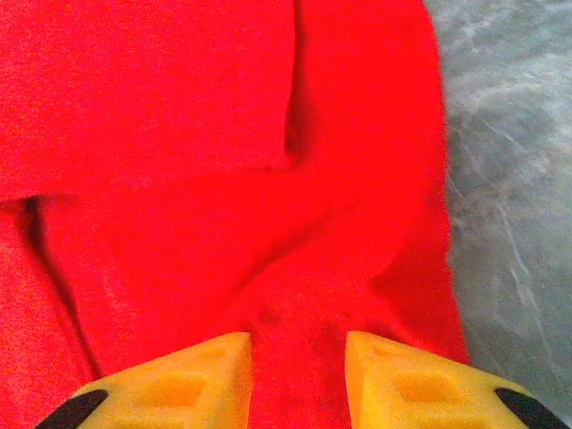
distance from the surface at (152, 232) to the surface at (534, 284) (millimetres)	111
the surface at (152, 232) depth value (millimetres)	127
the surface at (37, 73) / the surface at (450, 113) distance (millimetres)	134
distant one of the surface at (51, 379), the surface at (450, 113)	surface at (51, 379)
viewer distance to the surface at (37, 73) (millimetres)	130
the surface at (444, 293) range from camera (millimetres)	91
camera depth of the surface at (510, 171) (millimetres)	83
